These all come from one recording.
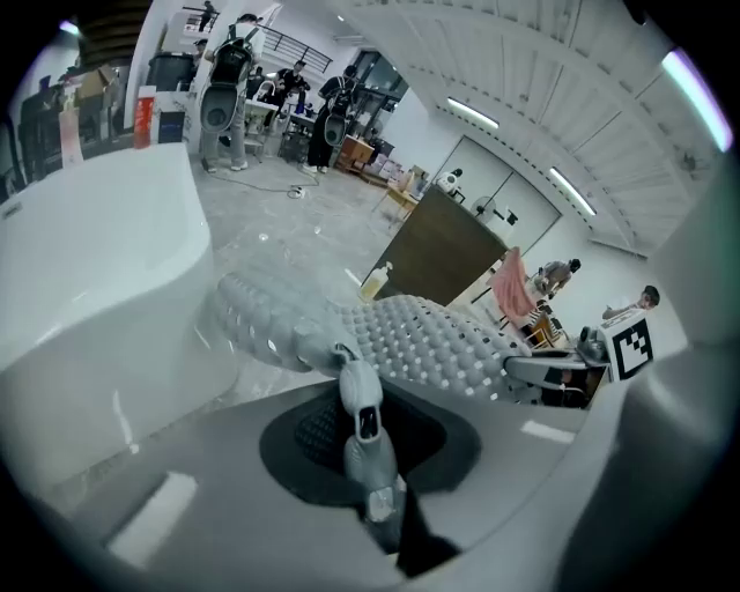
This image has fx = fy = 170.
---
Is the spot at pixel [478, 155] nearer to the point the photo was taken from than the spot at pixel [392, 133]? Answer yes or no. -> yes
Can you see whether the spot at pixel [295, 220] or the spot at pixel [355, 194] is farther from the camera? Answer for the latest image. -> the spot at pixel [355, 194]
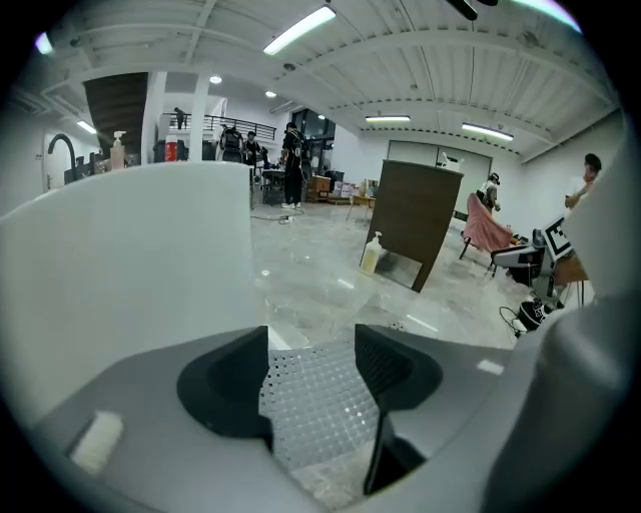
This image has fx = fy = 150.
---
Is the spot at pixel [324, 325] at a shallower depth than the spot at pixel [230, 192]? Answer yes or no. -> no
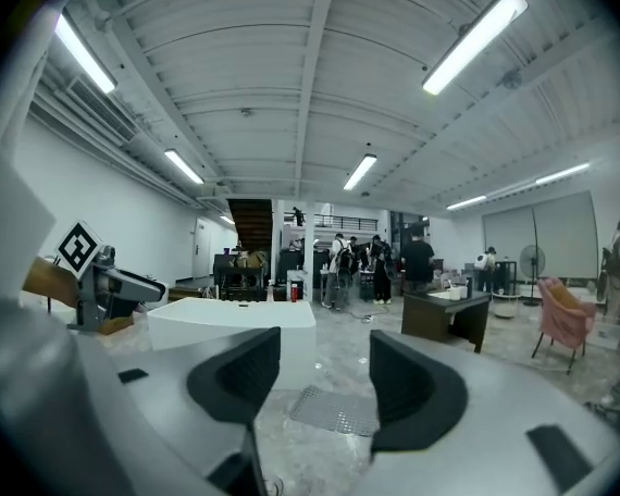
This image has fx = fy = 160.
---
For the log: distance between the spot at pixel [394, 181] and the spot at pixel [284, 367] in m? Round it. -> about 3.5 meters
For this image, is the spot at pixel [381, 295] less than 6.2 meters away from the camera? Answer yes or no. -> yes
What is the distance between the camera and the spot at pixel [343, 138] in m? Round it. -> about 2.2 meters
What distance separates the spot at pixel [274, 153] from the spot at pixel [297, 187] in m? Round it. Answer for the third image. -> about 1.1 meters
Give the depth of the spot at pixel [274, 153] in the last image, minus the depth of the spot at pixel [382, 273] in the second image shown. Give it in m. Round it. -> 1.6 meters
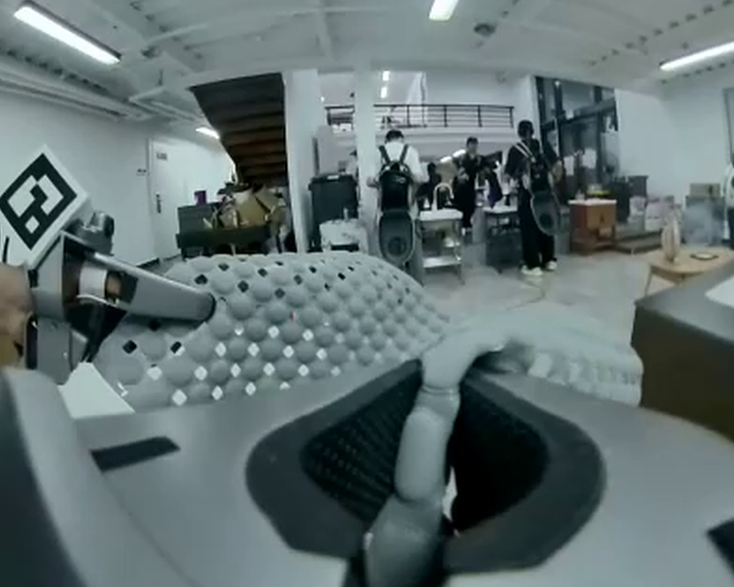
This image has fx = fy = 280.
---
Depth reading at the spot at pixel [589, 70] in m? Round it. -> about 2.3 meters
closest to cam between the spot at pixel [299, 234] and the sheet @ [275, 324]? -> the sheet @ [275, 324]
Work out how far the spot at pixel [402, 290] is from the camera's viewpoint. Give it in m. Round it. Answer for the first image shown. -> about 1.0 meters
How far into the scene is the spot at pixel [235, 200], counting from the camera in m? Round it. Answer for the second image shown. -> about 0.2 meters
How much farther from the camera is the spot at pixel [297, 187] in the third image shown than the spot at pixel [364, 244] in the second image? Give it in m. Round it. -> 2.1 meters
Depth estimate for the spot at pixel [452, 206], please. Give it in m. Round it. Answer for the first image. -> about 0.7 meters
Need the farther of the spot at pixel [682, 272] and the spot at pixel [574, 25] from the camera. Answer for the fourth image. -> the spot at pixel [574, 25]
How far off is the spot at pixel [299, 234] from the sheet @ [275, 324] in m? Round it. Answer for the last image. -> about 3.4 meters
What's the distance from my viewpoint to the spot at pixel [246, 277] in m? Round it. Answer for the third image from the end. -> about 0.3 meters
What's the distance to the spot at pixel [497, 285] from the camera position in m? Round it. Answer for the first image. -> about 1.8 meters
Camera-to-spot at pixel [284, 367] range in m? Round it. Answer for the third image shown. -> about 1.1 meters
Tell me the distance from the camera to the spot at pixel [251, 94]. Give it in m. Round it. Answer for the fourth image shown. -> about 3.3 meters
